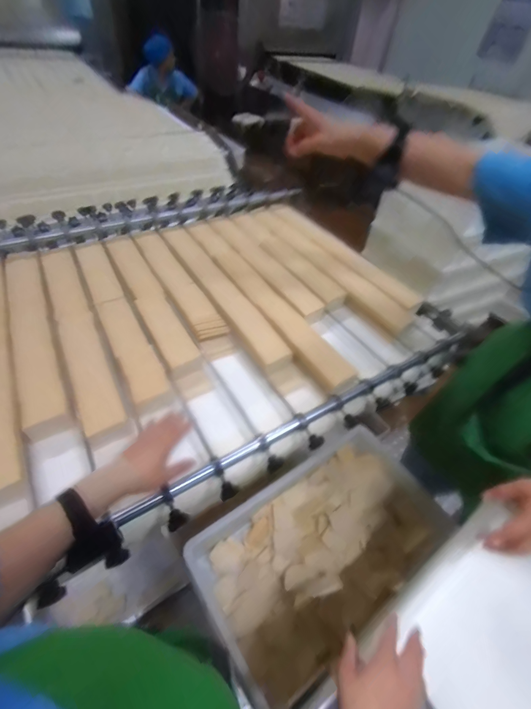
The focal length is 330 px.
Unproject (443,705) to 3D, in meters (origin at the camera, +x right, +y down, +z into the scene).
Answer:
(0.290, 0.572, 0.545)

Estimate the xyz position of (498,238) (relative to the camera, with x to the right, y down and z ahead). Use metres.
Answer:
(0.467, -0.232, 0.669)

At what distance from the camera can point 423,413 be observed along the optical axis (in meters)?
0.93

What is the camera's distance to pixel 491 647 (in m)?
0.56

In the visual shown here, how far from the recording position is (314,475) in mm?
1068

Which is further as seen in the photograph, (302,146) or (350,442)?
(350,442)

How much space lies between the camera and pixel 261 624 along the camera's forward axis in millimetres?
803

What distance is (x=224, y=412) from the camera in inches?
29.30

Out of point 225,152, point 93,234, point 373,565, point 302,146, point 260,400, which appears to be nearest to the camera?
point 302,146

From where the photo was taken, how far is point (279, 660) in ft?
2.51

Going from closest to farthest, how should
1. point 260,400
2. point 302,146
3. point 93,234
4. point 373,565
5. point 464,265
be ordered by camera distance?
point 302,146, point 260,400, point 373,565, point 93,234, point 464,265

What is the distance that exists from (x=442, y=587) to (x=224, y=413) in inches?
21.11

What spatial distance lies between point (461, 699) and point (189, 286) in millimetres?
977

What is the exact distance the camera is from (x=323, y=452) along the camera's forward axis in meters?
1.01

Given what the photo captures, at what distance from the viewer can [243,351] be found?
2.659ft

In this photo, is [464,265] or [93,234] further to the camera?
[464,265]

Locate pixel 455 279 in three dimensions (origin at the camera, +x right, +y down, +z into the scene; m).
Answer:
(0.713, -0.283, 1.254)

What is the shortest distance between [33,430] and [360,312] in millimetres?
847

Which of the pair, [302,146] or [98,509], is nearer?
[98,509]

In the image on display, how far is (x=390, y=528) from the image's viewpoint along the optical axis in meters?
0.98

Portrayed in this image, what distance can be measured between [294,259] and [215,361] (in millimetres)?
414

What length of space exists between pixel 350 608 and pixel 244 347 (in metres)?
0.67

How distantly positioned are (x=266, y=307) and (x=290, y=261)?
20.4 centimetres
